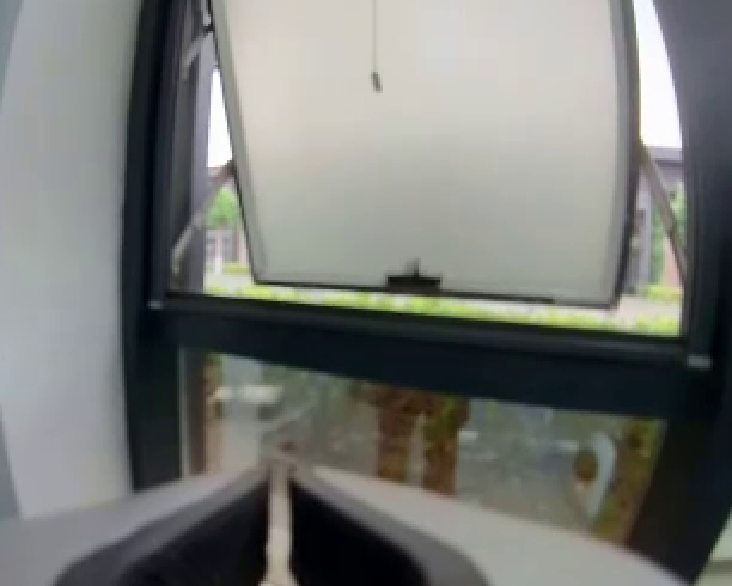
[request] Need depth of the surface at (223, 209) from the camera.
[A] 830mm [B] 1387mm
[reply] A
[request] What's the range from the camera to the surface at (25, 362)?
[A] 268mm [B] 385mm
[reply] B
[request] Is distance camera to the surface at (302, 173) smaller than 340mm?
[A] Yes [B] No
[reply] B
